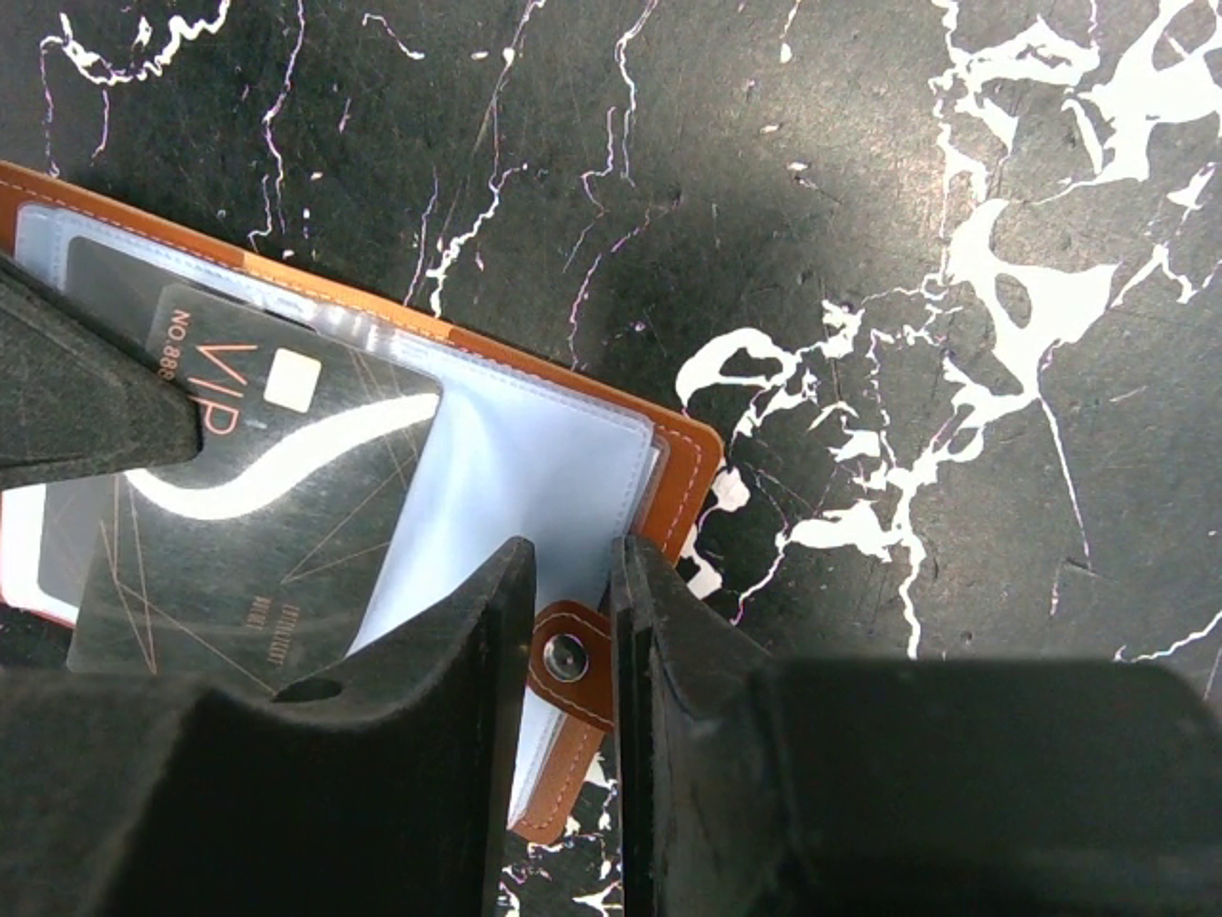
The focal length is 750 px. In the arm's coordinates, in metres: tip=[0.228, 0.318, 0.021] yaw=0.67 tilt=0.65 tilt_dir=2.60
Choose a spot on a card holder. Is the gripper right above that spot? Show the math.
Card holder: pixel (548, 457)
Where the gripper would land: (573, 547)
Error right in the image: about -0.005 m
Error up in the image: about 0.018 m
Image right, in the arm's axes = (cos(yaw), sin(yaw)) = (cos(0.67), sin(0.67)) = (0.784, 0.621)
Image up, in the arm's axes = (-sin(yaw), cos(yaw)) = (-0.621, 0.784)
Move = error right * image right + error up * image up = -0.005 * (0.784, 0.621) + 0.018 * (-0.621, 0.784) = (-0.015, 0.011) m
Goal = tip + move = (0.228, 0.318) + (-0.015, 0.011) = (0.213, 0.329) m
Length of the move = sqrt((-0.015)^2 + 0.011^2) = 0.019 m
Lined up (within 0.02 m)? 0.019 < 0.02, so yes
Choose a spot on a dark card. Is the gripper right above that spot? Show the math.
Dark card: pixel (239, 554)
Where the gripper would land: (573, 547)
Error right in the image: about -0.071 m
Error up in the image: about -0.005 m
Image right, in the arm's axes = (cos(yaw), sin(yaw)) = (cos(0.67), sin(0.67)) = (0.784, 0.621)
Image up, in the arm's axes = (-sin(yaw), cos(yaw)) = (-0.621, 0.784)
Move = error right * image right + error up * image up = -0.071 * (0.784, 0.621) + (-0.005) * (-0.621, 0.784) = (-0.053, -0.048) m
Goal = tip + move = (0.228, 0.318) + (-0.053, -0.048) = (0.175, 0.270) m
Length of the move = sqrt((-0.053)^2 + (-0.048)^2) = 0.072 m
Lined up (within 0.02 m)? 0.072 >= 0.02, so no
